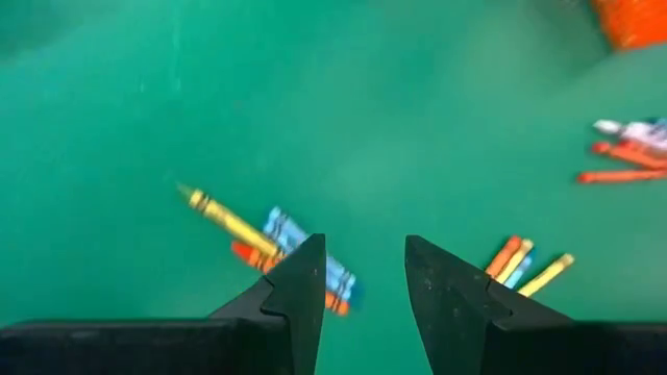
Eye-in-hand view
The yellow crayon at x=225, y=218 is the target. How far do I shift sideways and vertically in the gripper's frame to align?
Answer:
8.4 cm to the left and 3.8 cm down
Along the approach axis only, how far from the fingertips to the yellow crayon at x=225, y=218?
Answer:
10.6 cm
